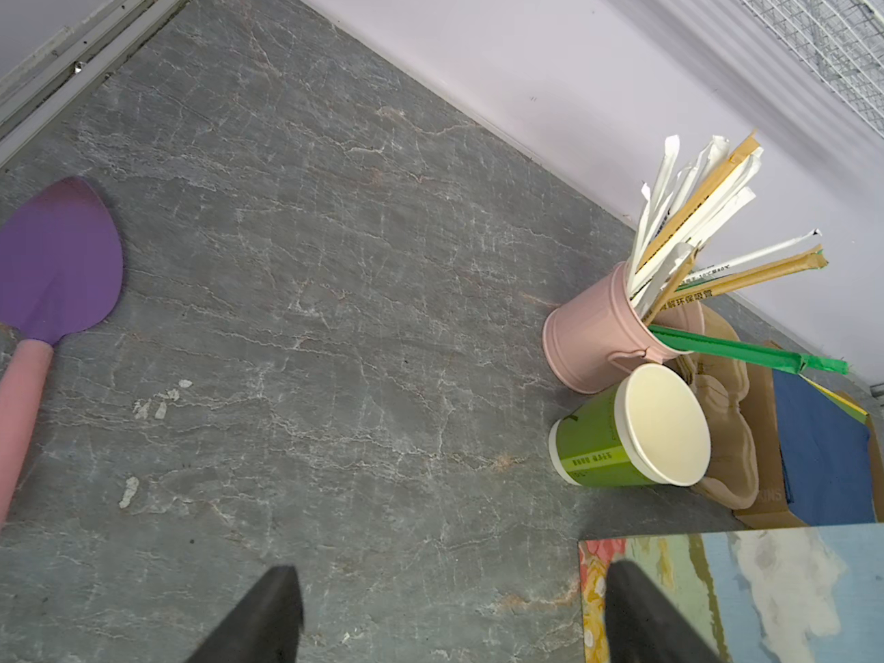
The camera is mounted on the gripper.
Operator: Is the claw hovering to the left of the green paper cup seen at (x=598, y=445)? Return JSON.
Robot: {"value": true}
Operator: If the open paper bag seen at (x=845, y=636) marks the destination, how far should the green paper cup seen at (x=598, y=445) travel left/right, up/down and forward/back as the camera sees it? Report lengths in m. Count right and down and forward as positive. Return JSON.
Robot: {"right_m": 0.079, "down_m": 0.059, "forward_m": -0.137}
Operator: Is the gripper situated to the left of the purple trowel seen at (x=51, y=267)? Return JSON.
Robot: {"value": false}
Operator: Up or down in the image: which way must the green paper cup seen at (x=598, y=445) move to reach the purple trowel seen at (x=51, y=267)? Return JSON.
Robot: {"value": "up"}
